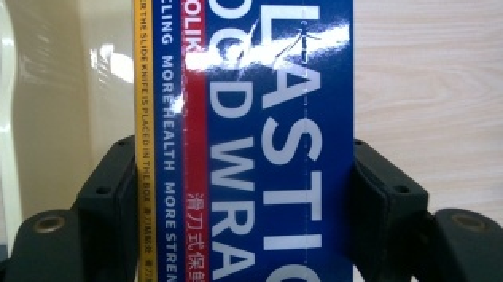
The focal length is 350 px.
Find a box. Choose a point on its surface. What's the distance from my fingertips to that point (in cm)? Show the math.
Where the fingertips would meet: at (233, 160), depth: about 11.4 cm
Box: at (244, 16), depth: about 8.0 cm
Forward = object depth - fingertip depth = 8.0 - 11.4 = -3.4 cm
Right of the fingertips: about 0.0 cm
Down from the fingertips: about -3.5 cm
Straight-line distance = sqrt(forward^2 + right^2 + down^2) = sqrt((-3.4)^2 + 0.0^2 + (-3.5)^2) = 4.9 cm
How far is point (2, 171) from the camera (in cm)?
18.9
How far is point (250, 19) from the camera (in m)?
0.080
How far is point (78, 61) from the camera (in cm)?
32.2
